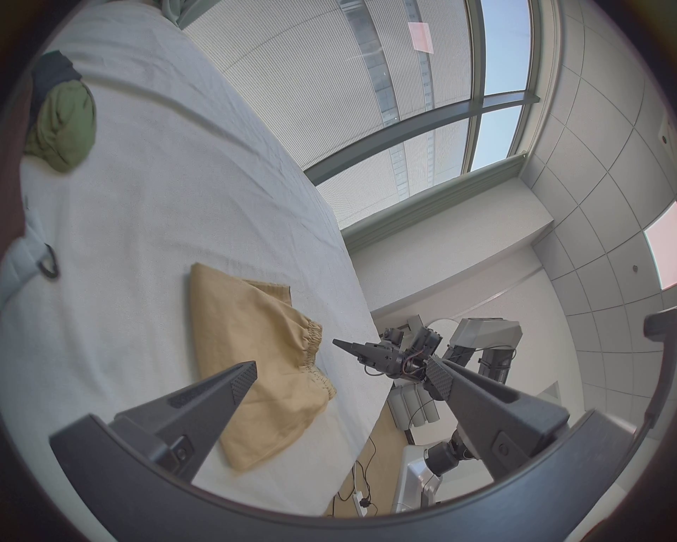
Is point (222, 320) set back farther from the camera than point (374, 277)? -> No.
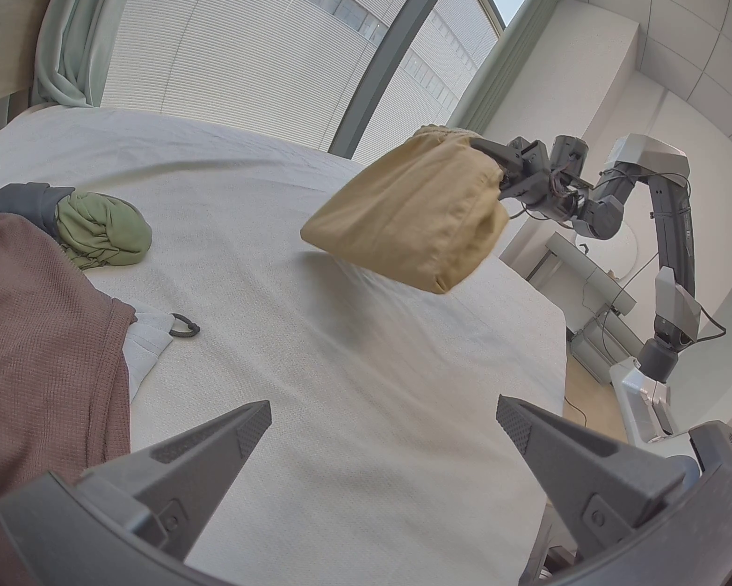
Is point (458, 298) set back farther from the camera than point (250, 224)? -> Yes.
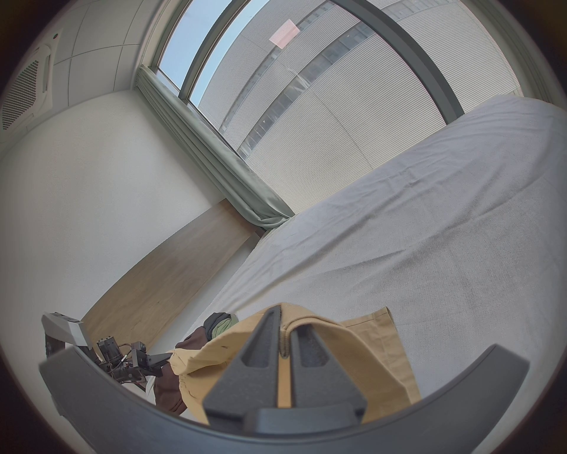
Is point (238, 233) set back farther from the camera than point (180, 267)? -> Yes.
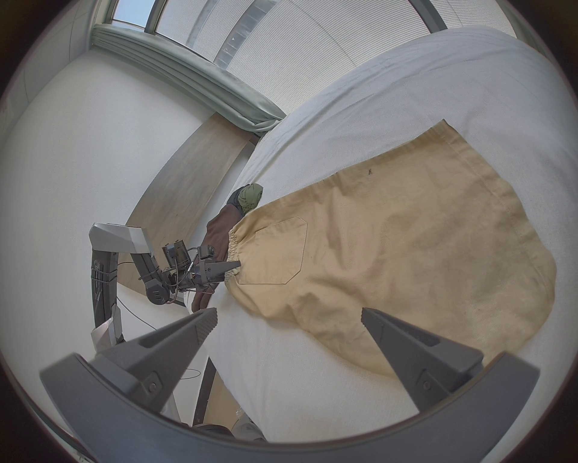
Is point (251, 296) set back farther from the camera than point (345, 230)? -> Yes.
